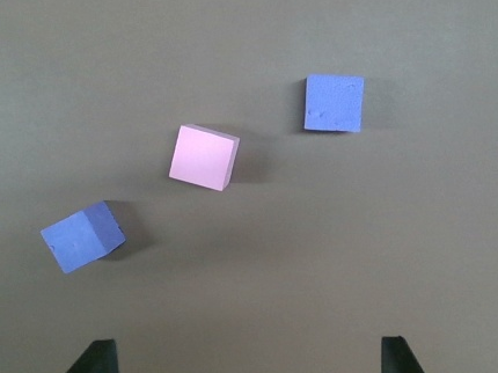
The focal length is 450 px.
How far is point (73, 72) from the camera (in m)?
0.544
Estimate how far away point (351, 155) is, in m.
0.551
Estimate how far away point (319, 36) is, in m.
0.529
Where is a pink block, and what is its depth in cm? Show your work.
Pixel: (204, 155)
Edges: (175, 150), (233, 164)
Size in the image = sqrt((233 - 175)^2 + (164 - 150)^2) = 60 px
Physical size ≈ 6.6 cm
Distance = focal length * physical size / size in the image = 450 * 6.6 / 60 = 49.5 cm
